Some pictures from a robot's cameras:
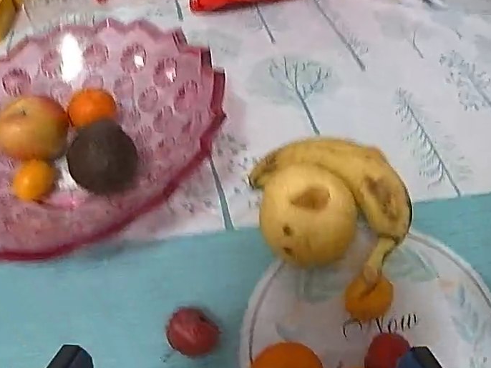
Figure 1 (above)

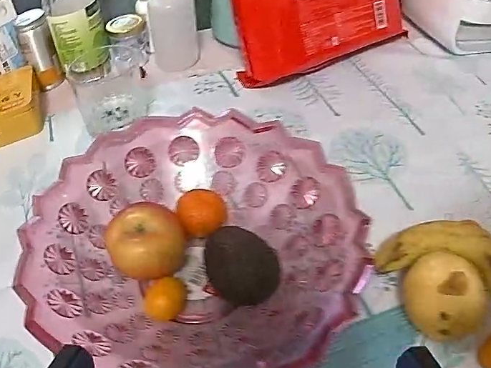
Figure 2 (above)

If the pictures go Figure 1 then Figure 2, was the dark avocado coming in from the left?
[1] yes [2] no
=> [1]
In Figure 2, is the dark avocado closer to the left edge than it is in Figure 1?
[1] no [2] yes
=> [1]
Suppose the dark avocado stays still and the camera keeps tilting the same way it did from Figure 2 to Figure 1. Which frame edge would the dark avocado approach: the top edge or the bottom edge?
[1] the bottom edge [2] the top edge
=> [2]
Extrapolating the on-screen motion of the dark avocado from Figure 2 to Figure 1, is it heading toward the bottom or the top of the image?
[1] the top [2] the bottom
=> [1]
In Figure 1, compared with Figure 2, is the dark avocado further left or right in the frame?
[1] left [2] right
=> [1]
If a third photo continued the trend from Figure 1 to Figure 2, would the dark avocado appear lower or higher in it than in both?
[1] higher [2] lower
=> [2]
